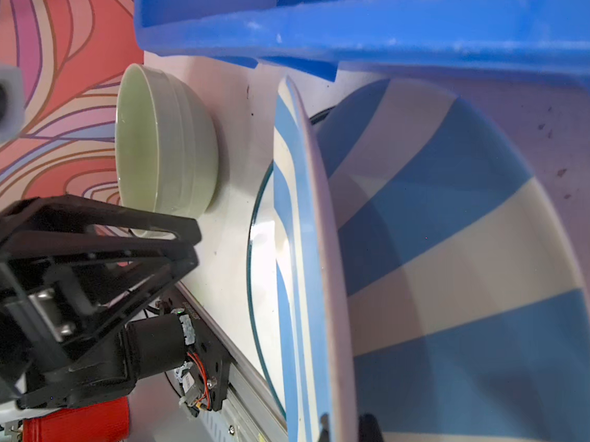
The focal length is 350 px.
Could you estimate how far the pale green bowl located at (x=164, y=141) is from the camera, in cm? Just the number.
31.5

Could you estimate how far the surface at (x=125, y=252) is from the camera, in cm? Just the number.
19.6

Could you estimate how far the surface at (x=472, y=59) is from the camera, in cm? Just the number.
6.6

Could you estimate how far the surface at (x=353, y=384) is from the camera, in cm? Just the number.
7.3

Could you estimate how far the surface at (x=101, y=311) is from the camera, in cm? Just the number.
21.0

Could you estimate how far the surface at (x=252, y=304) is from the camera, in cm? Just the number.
26.4

